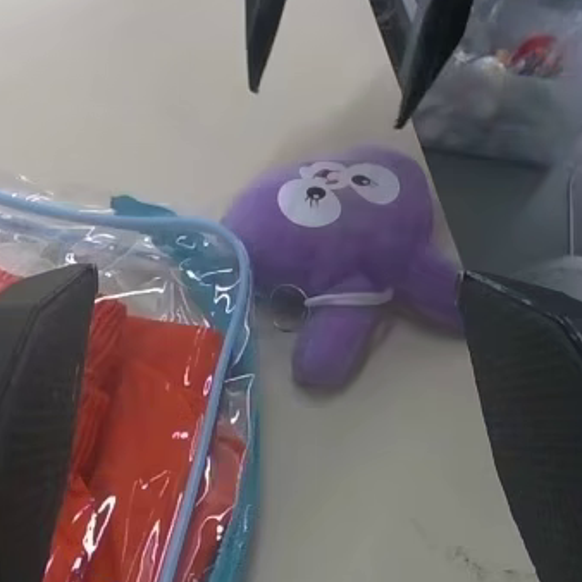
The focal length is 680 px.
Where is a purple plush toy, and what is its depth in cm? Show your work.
Position in the image: (338, 226)
Edge pixels: (265, 296), (433, 220)
Size in pixels = √((433 − 265)² + (296 − 220)²) = 184 px
Real size ≈ 7.8 cm
Depth = focal length × real size ÷ size in pixels = 680 × 7.8 ÷ 184 = 28.8 cm
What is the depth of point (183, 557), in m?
0.21
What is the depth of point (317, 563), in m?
0.22
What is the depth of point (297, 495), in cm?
23.3
